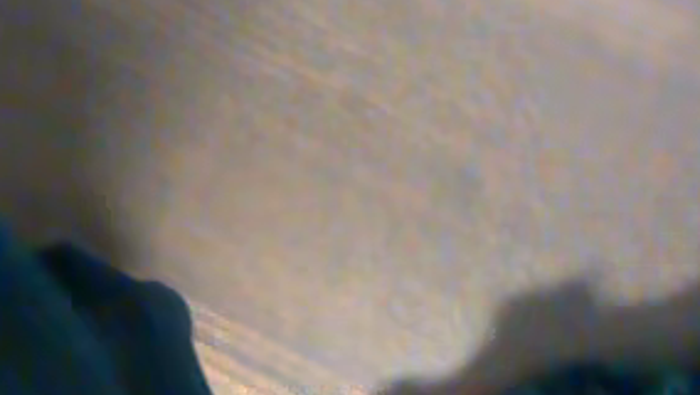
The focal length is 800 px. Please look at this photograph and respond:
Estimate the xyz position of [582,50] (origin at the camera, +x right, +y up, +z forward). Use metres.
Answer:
(0.131, 0.083, 0.496)

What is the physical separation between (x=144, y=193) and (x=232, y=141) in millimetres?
58

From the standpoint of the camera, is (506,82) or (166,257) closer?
(166,257)

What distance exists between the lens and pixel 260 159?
455 millimetres

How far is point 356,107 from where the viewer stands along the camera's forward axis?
0.469 m

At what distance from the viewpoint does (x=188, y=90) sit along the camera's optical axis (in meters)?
0.454

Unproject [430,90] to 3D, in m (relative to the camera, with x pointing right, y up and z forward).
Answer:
(0.043, 0.060, 0.478)

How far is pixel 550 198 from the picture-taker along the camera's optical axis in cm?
47.9

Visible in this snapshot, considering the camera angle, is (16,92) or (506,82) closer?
(16,92)

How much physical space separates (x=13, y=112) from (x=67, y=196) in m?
0.057

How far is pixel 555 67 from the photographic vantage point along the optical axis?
0.492 meters

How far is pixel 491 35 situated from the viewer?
489 mm

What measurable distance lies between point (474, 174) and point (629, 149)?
0.299 ft

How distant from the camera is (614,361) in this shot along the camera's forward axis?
0.470m

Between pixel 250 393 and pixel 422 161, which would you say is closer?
pixel 250 393

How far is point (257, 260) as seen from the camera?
1.460 feet

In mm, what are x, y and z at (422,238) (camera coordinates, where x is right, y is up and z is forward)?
(39, -24, 463)

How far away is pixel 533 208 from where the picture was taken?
476 mm

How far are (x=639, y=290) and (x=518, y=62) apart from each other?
146mm

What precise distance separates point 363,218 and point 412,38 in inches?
4.27

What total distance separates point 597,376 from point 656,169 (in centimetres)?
12.8
